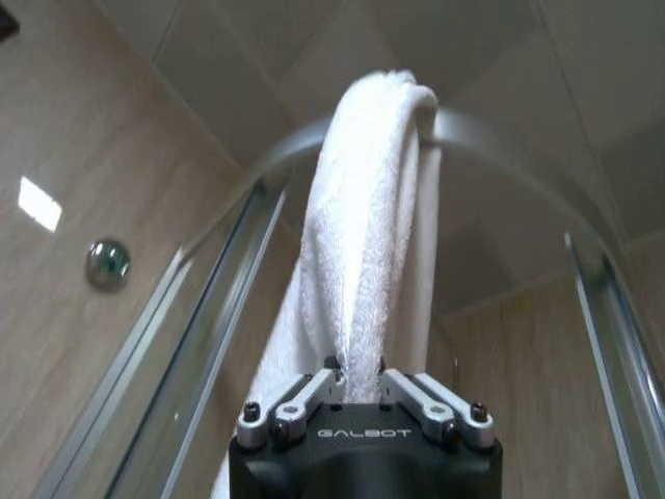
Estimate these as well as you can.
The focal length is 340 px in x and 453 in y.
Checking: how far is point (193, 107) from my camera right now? Point (193, 107) has a depth from the camera of 108.1 centimeters.
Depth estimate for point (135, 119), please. Judging by eye, point (135, 119) is 96.6 centimeters from the camera.
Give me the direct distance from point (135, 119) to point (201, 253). The 3D distance between point (135, 119) and point (201, 253) comes to 37.6 centimeters.
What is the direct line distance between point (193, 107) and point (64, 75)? In the real scene, point (193, 107) and point (64, 75) are separated by 32.3 centimeters, point to point.
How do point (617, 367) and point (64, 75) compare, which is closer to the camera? Comparing how far point (617, 367) and point (64, 75) are from the camera, the nearer is point (617, 367).
